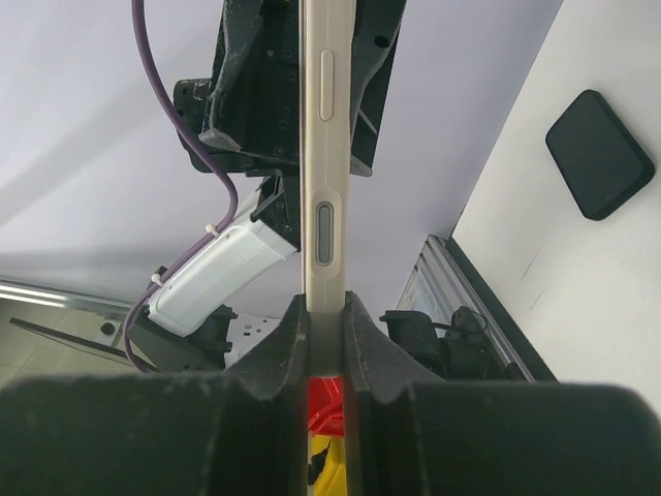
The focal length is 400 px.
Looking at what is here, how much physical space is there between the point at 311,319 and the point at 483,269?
0.528m

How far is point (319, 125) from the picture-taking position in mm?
102

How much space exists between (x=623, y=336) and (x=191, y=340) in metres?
0.424

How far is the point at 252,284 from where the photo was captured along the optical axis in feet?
2.651

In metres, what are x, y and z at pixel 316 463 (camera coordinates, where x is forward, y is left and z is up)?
(2.705, 0.101, -1.420)

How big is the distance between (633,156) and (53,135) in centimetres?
78.2

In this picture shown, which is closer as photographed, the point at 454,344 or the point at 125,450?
the point at 125,450

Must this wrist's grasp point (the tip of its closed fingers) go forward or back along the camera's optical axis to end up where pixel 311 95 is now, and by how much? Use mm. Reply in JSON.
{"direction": "back", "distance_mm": 50}

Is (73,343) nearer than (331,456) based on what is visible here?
Yes

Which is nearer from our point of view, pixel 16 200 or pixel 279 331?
pixel 279 331

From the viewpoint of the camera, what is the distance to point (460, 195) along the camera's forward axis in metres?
0.758

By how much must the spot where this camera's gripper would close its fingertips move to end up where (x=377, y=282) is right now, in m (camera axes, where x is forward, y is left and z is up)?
(0.699, -0.098, -0.044)

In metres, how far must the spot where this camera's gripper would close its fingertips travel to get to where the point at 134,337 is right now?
0.338

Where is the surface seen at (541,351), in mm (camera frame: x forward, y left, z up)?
(446, -234, -110)

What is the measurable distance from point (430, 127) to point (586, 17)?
0.842 ft

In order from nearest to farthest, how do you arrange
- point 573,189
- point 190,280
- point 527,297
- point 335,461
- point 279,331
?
point 279,331
point 190,280
point 573,189
point 527,297
point 335,461

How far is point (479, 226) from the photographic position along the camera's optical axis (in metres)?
0.625

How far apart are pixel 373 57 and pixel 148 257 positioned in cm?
69.2

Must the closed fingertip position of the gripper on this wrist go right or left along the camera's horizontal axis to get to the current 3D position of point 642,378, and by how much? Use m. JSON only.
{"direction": "right", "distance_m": 0.261}

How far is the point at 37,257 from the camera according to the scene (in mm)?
753

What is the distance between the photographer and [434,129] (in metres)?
0.691

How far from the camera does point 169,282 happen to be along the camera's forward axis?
408 millimetres

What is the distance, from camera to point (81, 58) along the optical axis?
58.6cm

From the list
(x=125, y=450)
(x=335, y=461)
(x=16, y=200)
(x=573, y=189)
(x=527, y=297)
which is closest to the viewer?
(x=125, y=450)

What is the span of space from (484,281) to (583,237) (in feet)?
0.574

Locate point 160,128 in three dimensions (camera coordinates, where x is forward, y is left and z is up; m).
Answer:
(0.646, 0.276, 0.201)

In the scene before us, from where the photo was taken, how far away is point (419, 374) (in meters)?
0.076
